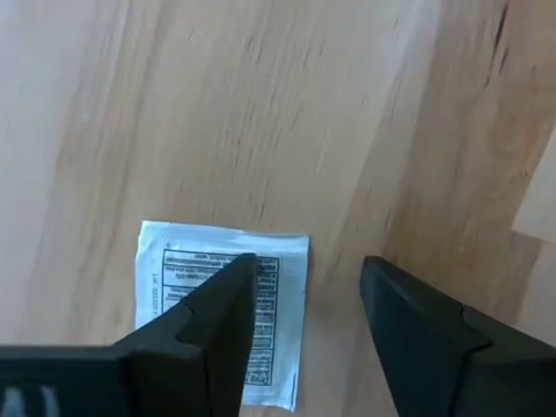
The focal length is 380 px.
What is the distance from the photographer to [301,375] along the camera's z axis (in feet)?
0.378

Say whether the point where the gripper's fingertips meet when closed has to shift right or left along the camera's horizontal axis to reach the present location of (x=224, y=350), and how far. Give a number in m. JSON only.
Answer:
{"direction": "left", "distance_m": 0.021}

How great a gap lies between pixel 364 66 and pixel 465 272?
0.211ft

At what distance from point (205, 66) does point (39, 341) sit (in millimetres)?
104

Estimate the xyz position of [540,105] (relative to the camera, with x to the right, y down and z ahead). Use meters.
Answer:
(0.069, -0.027, 0.097)

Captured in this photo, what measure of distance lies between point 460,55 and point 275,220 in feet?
0.220

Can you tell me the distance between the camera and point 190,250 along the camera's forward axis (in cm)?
11.4

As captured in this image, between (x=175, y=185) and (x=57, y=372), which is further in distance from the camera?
(x=175, y=185)

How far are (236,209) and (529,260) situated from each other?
0.276 feet

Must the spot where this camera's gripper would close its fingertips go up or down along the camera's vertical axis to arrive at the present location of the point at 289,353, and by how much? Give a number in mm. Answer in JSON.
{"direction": "down", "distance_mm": 24}

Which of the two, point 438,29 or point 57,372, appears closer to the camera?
point 57,372

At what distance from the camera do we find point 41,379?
0.113 ft

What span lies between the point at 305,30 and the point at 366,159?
0.039 meters

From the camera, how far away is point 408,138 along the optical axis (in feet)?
0.336

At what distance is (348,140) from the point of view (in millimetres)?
104

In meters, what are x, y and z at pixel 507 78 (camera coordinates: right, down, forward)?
(0.061, -0.034, 0.097)

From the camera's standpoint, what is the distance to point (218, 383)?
6.1 cm

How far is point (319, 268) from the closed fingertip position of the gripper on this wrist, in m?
0.003

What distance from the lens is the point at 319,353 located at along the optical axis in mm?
114

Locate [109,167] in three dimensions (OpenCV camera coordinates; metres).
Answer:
(-0.051, -0.012, 0.113)

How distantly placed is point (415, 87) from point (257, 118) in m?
0.044

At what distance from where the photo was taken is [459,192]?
103 mm

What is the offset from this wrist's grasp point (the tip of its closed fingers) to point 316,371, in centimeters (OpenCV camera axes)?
(0.0, 3.0, 0.5)

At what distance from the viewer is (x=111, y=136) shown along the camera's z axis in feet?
0.367

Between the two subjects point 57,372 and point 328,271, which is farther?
point 328,271
